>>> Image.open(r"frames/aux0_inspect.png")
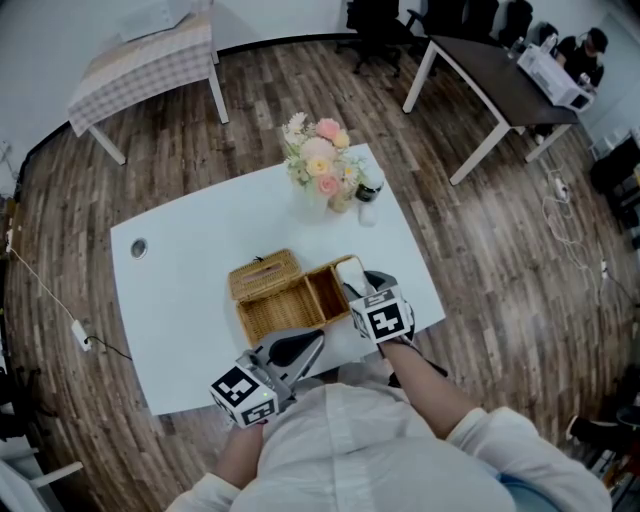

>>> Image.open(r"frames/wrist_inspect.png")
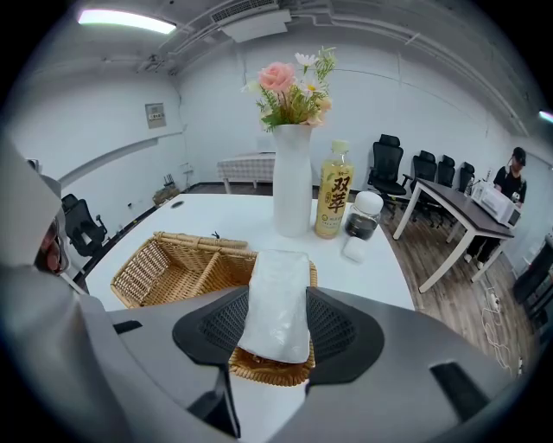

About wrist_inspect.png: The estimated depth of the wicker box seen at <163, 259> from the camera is 22.5 cm.
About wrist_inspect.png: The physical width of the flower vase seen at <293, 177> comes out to 7.9 cm.
